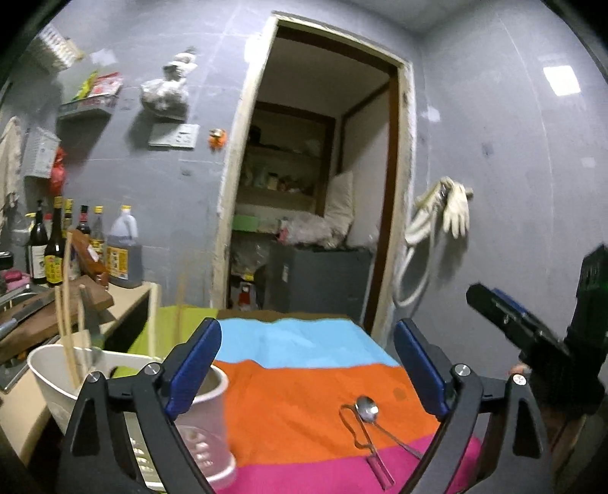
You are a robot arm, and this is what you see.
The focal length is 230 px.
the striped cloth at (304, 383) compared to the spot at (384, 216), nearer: the striped cloth at (304, 383)
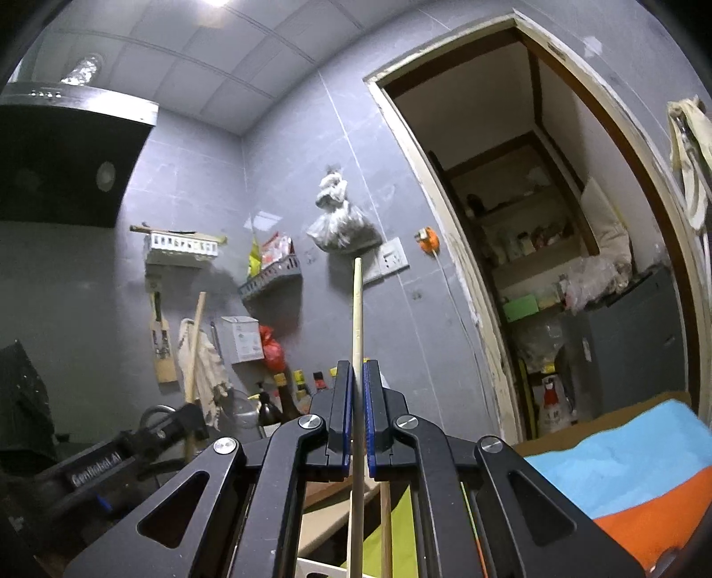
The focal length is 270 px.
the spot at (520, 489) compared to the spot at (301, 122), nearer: the spot at (520, 489)
